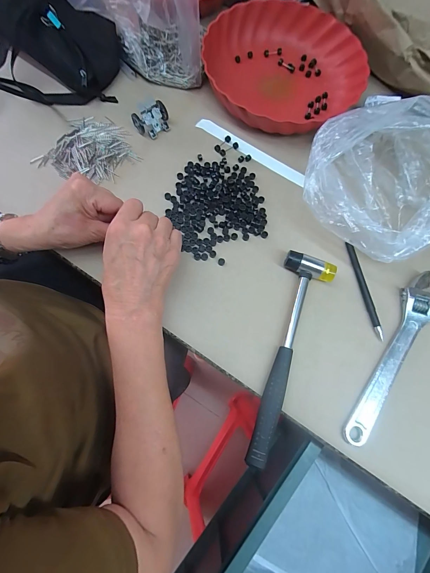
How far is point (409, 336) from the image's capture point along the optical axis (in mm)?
343

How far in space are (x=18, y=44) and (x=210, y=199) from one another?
356 mm

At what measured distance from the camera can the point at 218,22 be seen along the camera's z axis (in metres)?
0.408

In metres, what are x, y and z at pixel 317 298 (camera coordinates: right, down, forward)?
(0.133, 0.016, 0.357)

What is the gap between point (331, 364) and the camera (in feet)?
1.100

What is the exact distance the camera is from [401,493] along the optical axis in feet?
0.988

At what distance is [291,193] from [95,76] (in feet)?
1.112

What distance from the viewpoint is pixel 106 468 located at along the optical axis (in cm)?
32.9

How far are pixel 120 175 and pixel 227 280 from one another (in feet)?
0.694

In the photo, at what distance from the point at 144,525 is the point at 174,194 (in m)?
0.366

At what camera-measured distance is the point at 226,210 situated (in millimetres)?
377

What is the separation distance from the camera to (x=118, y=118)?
0.410 m

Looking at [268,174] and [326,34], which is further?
[326,34]

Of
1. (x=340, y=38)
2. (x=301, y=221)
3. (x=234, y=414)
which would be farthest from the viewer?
(x=234, y=414)

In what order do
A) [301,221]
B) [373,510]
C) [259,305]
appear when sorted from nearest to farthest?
1. [259,305]
2. [301,221]
3. [373,510]

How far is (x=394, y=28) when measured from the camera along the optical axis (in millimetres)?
383

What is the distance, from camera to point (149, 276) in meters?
0.278

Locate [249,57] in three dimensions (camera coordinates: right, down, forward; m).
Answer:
(0.056, -0.376, 0.451)

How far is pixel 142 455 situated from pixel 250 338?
0.166 metres

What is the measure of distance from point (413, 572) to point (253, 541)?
1.183 ft

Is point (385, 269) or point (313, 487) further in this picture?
point (313, 487)

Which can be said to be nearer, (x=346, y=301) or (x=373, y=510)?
(x=346, y=301)

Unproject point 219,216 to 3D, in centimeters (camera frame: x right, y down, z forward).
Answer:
(0.6, -9.5, 37.5)
